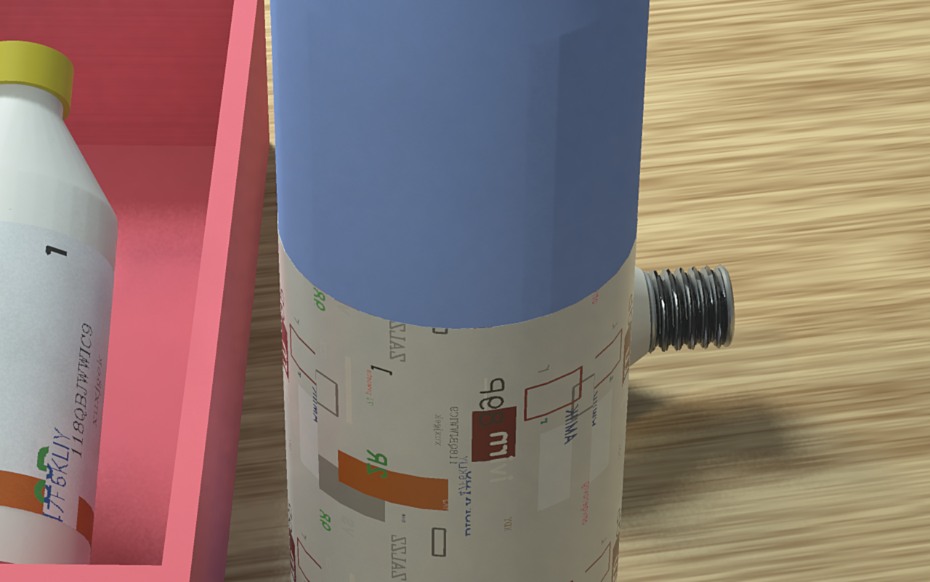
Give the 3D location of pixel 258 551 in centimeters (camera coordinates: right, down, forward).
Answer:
(-6.0, 7.5, 84.7)

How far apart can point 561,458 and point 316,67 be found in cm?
12.5

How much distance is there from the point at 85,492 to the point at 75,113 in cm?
23.7

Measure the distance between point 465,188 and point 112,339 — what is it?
287 mm

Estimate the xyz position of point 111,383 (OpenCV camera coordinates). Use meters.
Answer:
(-0.109, 0.028, 0.902)

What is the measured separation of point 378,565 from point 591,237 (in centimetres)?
10.9

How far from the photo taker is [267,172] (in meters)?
0.996

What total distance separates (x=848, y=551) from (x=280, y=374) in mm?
187

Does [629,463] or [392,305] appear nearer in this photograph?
[392,305]

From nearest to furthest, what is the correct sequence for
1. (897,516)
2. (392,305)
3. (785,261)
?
(392,305) < (897,516) < (785,261)

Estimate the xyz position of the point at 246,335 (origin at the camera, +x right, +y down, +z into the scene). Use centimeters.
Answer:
(-6.8, 1.4, 91.3)

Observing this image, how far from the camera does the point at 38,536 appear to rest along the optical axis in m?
0.769

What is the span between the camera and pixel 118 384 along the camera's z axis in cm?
90.2

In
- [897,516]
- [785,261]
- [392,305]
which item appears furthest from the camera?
[785,261]

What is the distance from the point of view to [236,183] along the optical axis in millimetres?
865

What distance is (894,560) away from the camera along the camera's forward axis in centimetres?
84.7

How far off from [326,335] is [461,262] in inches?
1.85

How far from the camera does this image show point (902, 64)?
1053 millimetres

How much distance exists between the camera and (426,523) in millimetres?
719

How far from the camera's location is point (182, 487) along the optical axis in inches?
29.79

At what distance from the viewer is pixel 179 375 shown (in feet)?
2.970

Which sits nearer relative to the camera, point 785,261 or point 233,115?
point 233,115
